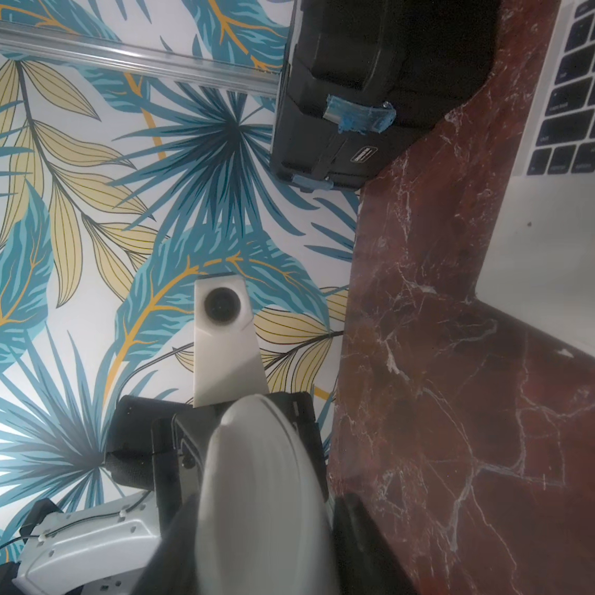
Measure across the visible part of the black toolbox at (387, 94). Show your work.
Actual size ≈ 20.8 cm
Edges: (279, 94), (472, 94)
Size in pixels = 472 - 279 = 193 px
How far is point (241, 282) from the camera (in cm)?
21.4
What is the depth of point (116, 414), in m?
0.274
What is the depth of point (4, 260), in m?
0.693
